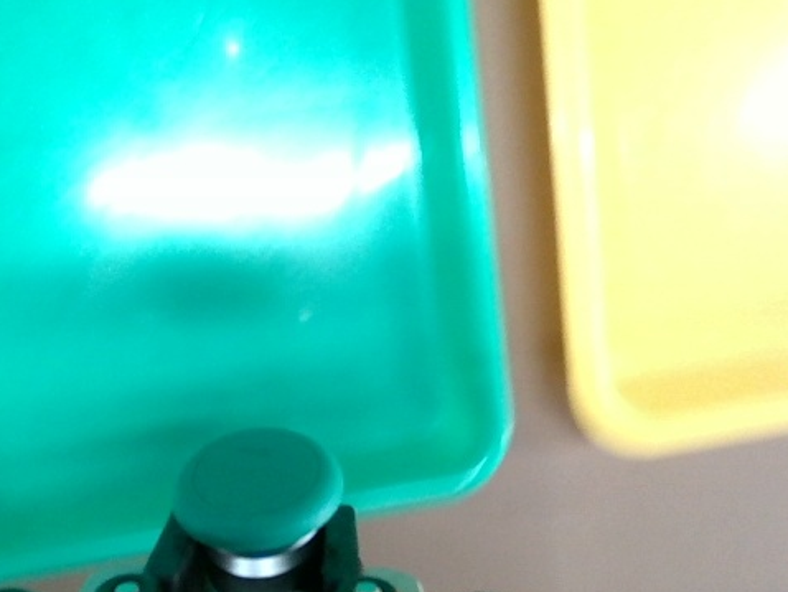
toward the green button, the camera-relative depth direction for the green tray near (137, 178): closer
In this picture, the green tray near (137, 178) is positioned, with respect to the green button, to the left.
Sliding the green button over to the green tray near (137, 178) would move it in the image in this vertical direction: up.
